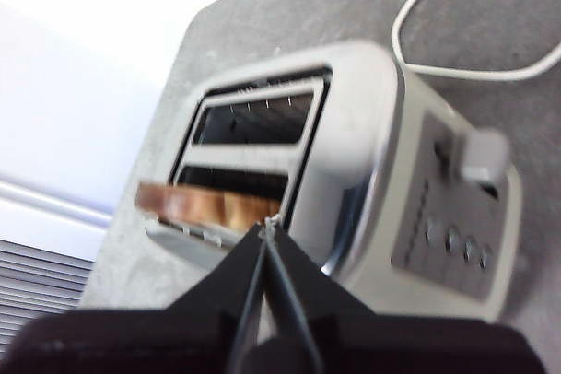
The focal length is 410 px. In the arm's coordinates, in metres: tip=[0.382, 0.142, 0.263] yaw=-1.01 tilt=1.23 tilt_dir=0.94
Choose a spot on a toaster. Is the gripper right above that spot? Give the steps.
Toaster: pixel (400, 194)
Going straight down, the gripper lands at: (540, 363)
Error right in the picture ≈ 0.008 m, after correcting for the viewing angle (in raw pixels, the point is left of the landing spot)
Error up in the picture ≈ 0.049 m
Picture right, in the arm's axes = (cos(yaw), sin(yaw)) = (cos(-1.01), sin(-1.01)) = (0.532, -0.847)
Picture up, in the arm's axes = (-sin(yaw), cos(yaw)) = (0.847, 0.532)
Move = error right × picture right + error up × picture up = 0.008 × (0.532, -0.847) + 0.049 × (0.847, 0.532) = (0.046, 0.019) m
New position = tip + move = (0.382, 0.142) + (0.046, 0.019) = (0.428, 0.161) m
Distance to move = √(0.046² + 0.019²) = 0.050 m
Lined up (within 0.02 m)? 0.050 ≥ 0.02, so no
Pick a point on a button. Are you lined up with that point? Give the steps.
Button: pixel (453, 238)
Going straight down, the gripper lands at: (540, 363)
Error right in the picture ≈ 0.008 m, after correcting for the viewing angle (in raw pixels, the point is left of the landing spot)
Error up in the picture ≈ 0.046 m
Picture right, in the arm's axes = (cos(yaw), sin(yaw)) = (cos(-1.01), sin(-1.01)) = (0.532, -0.847)
Picture up, in the arm's axes = (-sin(yaw), cos(yaw)) = (0.847, 0.532)
Move = error right × picture right + error up × picture up = 0.008 × (0.532, -0.847) + 0.046 × (0.847, 0.532) = (0.043, 0.018) m
New position = tip + move = (0.382, 0.142) + (0.043, 0.018) = (0.425, 0.160) m
Distance to move = √(0.043² + 0.018²) = 0.047 m
Lined up (within 0.02 m)? 0.047 ≥ 0.02, so no
